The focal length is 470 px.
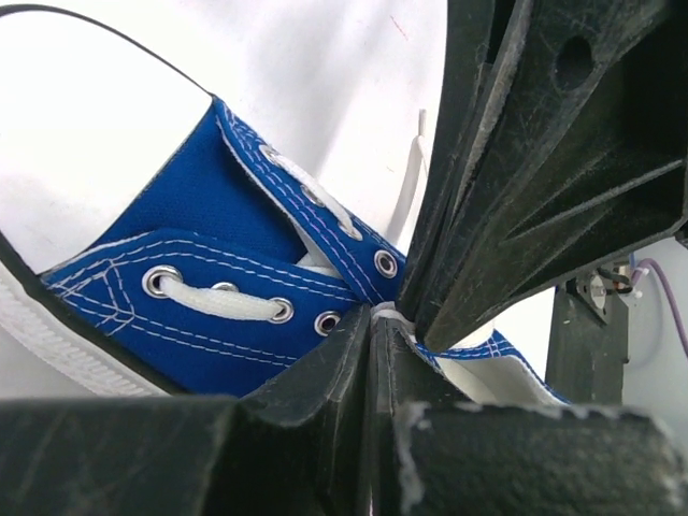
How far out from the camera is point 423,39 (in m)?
0.290

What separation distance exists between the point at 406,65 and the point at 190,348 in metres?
0.213

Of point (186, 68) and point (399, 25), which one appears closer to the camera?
point (186, 68)

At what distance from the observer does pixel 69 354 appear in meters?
0.125

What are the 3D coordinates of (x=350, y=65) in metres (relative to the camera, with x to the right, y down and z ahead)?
(0.004, -0.100, 0.244)

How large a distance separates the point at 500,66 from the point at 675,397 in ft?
1.880

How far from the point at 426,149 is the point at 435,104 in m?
0.036

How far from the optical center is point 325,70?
9.09 inches

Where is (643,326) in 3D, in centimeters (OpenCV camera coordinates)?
(32.0, 7.3, 46.6)

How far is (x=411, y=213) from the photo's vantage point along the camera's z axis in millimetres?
254

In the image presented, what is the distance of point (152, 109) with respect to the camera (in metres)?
0.130

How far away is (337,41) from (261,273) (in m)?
0.153

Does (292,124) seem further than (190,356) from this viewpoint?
Yes

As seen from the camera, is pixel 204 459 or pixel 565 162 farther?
pixel 565 162

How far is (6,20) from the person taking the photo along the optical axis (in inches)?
4.58

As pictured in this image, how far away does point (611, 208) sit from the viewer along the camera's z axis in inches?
4.85

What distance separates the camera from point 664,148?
0.344 feet
